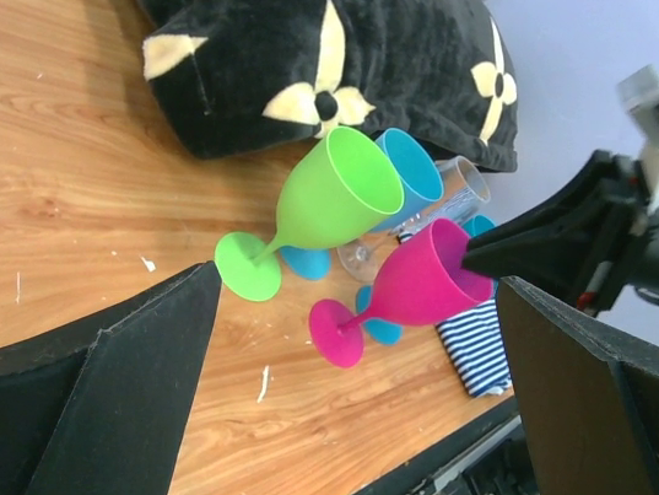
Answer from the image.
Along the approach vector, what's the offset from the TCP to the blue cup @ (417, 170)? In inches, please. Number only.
10.6

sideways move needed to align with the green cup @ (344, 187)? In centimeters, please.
1.3 to the left

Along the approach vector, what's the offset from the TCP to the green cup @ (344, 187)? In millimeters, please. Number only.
158

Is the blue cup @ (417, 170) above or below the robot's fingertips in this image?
above

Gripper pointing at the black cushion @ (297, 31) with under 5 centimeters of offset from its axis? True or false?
false

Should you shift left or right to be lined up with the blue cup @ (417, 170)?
right

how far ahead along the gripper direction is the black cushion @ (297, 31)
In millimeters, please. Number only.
323

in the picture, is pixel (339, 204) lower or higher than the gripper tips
higher

